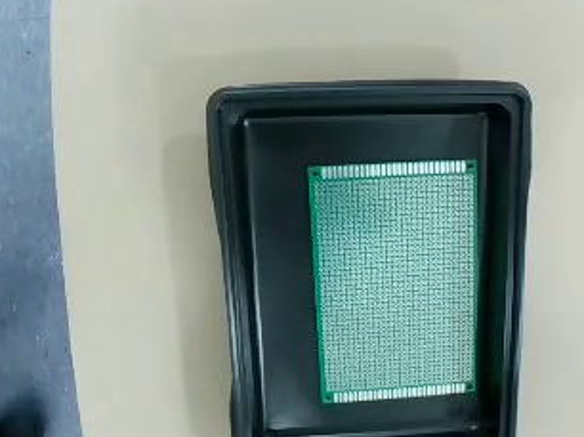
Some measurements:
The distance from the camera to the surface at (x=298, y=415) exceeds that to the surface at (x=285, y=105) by 5.5 cm.
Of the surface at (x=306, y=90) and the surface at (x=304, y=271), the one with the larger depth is the surface at (x=304, y=271).
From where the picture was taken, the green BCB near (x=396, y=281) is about 32.6 cm away.
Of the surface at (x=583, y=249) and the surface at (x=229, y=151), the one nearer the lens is the surface at (x=229, y=151).
